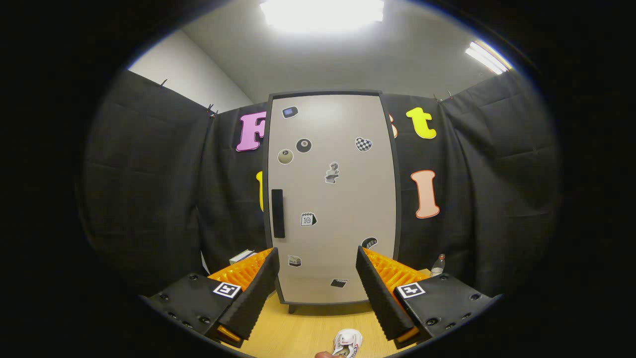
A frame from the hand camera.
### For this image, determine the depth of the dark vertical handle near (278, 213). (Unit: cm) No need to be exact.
41

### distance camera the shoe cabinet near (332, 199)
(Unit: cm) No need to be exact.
42

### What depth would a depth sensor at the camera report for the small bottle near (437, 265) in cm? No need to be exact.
52

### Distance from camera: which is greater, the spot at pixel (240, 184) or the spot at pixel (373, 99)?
spot at pixel (240, 184)

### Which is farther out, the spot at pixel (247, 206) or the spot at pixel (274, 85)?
spot at pixel (274, 85)

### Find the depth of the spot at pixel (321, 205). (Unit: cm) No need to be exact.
42

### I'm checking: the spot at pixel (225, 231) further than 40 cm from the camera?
Yes.

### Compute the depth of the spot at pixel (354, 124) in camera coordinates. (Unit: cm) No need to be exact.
43

